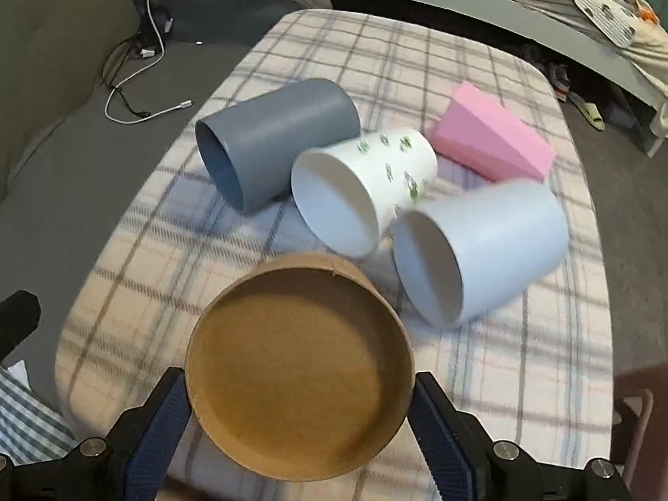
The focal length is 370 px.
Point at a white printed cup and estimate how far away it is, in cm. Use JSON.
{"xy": [359, 188], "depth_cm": 19.3}
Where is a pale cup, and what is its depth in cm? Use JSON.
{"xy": [478, 247], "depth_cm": 16.7}
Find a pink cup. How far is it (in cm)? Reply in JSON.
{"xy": [490, 140], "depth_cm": 24.0}
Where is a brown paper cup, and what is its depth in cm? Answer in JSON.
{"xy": [301, 375], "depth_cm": 11.3}
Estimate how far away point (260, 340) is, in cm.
11.4
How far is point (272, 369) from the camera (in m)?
0.114
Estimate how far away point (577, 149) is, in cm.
106.8
